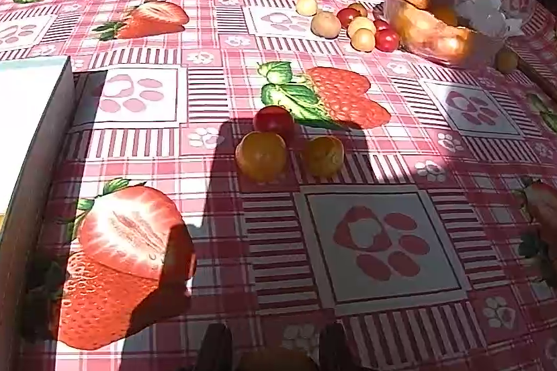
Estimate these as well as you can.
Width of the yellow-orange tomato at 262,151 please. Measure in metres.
approx. 0.024 m
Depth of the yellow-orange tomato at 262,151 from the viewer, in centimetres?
approx. 18.8 cm
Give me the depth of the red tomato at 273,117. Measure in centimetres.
approx. 20.7 cm
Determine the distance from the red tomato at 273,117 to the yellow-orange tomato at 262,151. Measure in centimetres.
approx. 2.9 cm
